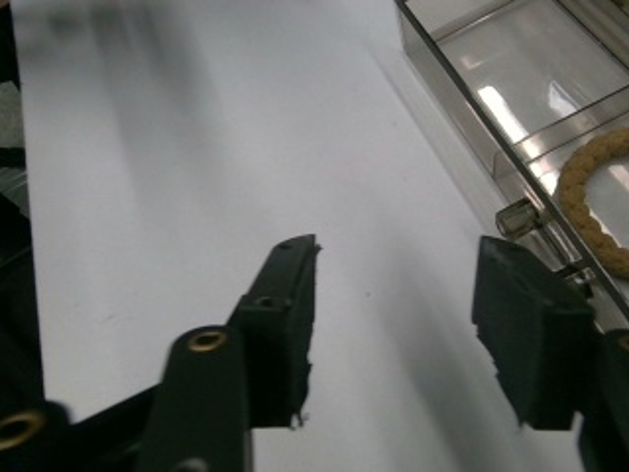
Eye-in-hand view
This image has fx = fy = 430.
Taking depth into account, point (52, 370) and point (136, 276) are 0.049 m apart.
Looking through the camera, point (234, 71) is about 0.221 m away.
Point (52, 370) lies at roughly 0.182 m from the camera.
